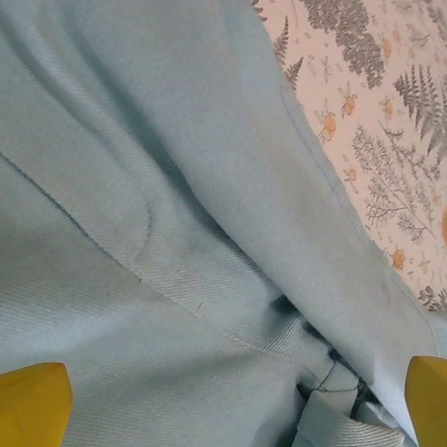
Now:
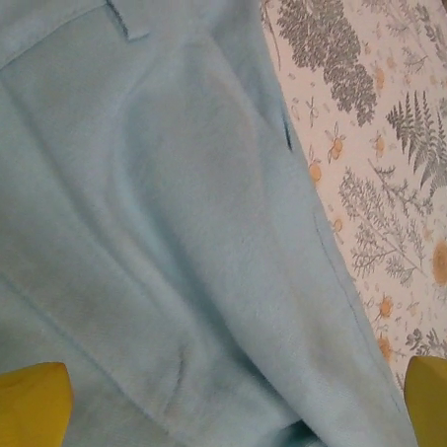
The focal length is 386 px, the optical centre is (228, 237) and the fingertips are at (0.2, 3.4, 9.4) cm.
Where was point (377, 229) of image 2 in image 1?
[388, 185]
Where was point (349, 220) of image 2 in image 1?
[362, 172]
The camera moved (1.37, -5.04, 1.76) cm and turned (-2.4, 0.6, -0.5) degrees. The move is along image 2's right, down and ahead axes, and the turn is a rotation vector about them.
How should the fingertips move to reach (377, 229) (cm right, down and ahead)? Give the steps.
Match in image 1: (388, 185)
Lens distortion: small
Corrected for the turn = (388, 185) rotated by (2.4, -0.6, 0.5) degrees = (385, 170)
Disparity in y = 170 - 229 = -59 px
Pixels from centre = 170 - 237 = -67 px
Depth = (focal length * move down - pixels from centre * move ahead) / disparity = (386 * (-5.04) - (-67) * 1.76) / (-59) = (-1945.44 - (-117.92)) / (-59) = -1827.52 / (-59) = 31.0 cm
Right of the camera = (x - centre x) * depth / focal length = (377 - 228) * 31.0 / 386 = 12.0 cm
Down from the camera = (y - centre y) * depth / focal length = (229 - 237) * 31.0 / 386 = -0.6 cm
From the fingertips = (right, down, depth) - fingertips = (12.0, -0.6, 31.0) - (0.2, 3.4, 9.4) = (11.8, -4.0, 21.6) cm
Is that point where the fingertips would close? no
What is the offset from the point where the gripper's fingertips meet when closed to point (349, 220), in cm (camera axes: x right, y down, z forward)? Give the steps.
Match in image 1: (362, 172)
Lens distortion: small
Corrected for the turn = (362, 172) rotated by (2.4, -0.6, 0.5) degrees = (359, 157)
Disparity in y = 157 - 220 = -63 px
Pixels from centre = 157 - 237 = -80 px
Depth = (focal length * move down - pixels from centre * move ahead) / disparity = (386 * (-5.04) - (-80) * 1.76) / (-63) = (-1945.44 - (-140.8)) / (-63) = -1804.64 / (-63) = 28.6 cm
Right of the camera = (x - centre x) * depth / focal length = (349 - 228) * 28.6 / 386 = 9.0 cm
Down from the camera = (y - centre y) * depth / focal length = (220 - 237) * 28.6 / 386 = -1.3 cm
From the fingertips = (right, down, depth) - fingertips = (9.0, -1.3, 28.6) - (0.2, 3.4, 9.4) = (8.8, -4.7, 19.2) cm
Is that point where the fingertips would close? no
